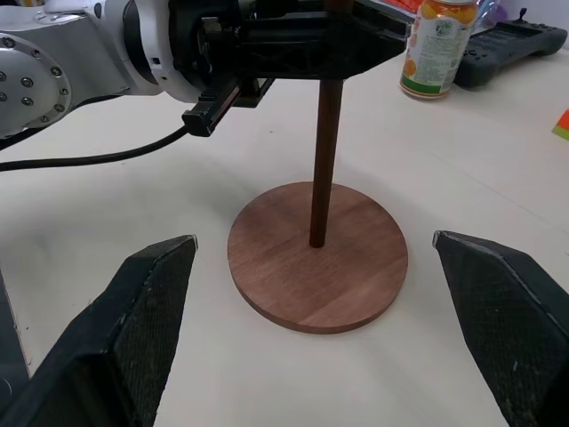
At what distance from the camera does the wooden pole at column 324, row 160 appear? ~216 millimetres
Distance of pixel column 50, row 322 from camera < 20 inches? yes
